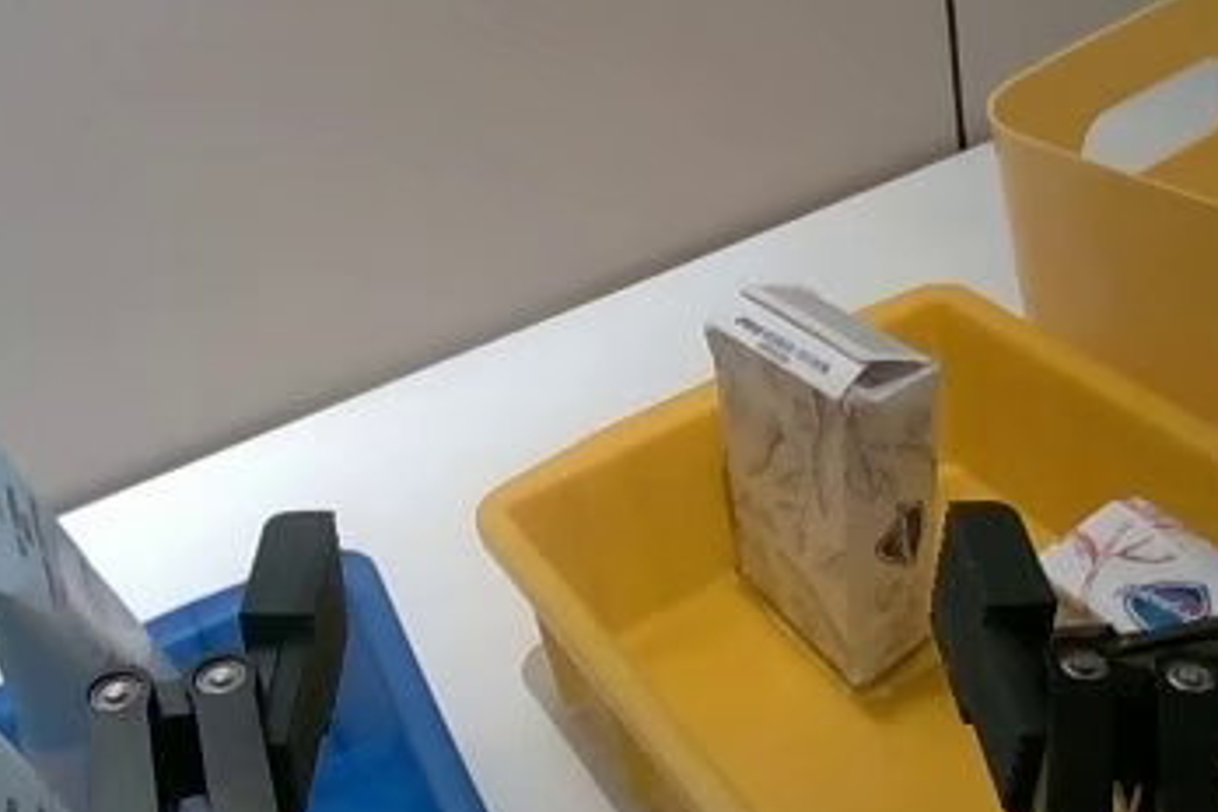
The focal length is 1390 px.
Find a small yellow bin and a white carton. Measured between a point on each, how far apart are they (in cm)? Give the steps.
Small yellow bin: at (817, 782), depth ≈ 38.6 cm
White carton: at (824, 397), depth ≈ 36.5 cm
Difference across the image ≈ 10.8 cm
Depth difference = 38.6 - 36.5 = 2.1 cm
Straight-line distance = √(difference across the image² + depth difference²) = √(10.8² + 2.1²) = 11.0 cm
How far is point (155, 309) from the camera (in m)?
0.57
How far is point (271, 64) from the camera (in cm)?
54.2
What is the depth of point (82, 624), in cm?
30.6
